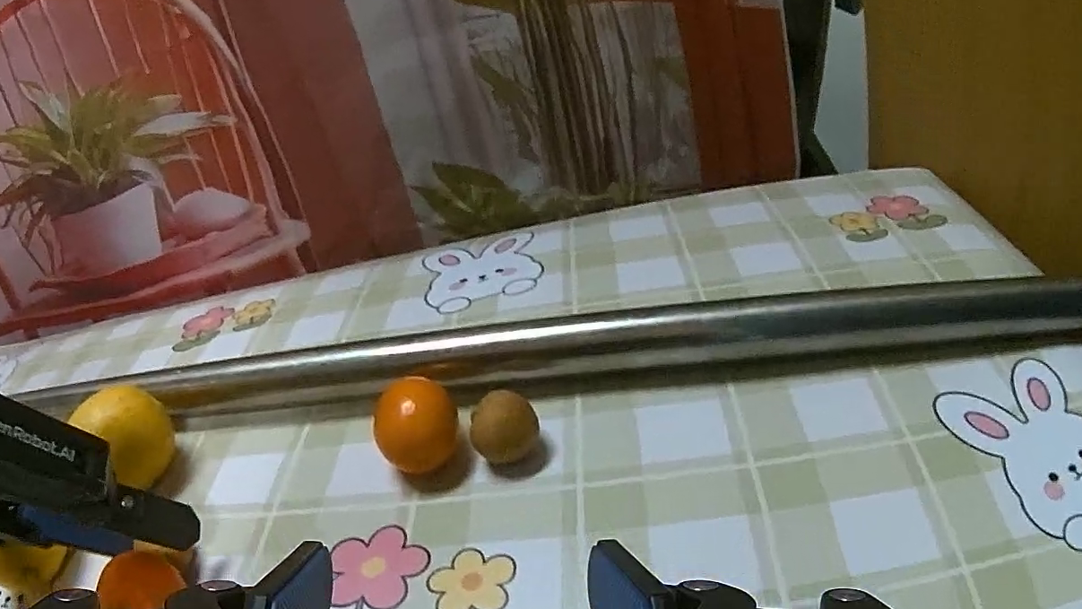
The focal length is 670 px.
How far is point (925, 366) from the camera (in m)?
0.239
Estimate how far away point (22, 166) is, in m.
0.602
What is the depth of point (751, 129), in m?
0.559
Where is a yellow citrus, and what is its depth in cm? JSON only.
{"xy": [128, 419], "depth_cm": 29.6}
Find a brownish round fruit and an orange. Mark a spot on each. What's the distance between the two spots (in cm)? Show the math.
Brownish round fruit: pixel (501, 422), depth ≈ 25.5 cm
Orange: pixel (417, 419), depth ≈ 26.2 cm
Difference in the image plane ≈ 3.3 cm
Depth difference = 26.2 − 25.5 = 0.7 cm
Distance = √(difference in the image plane² + depth difference²) = √(3.3² + 0.7²) = 3.4 cm
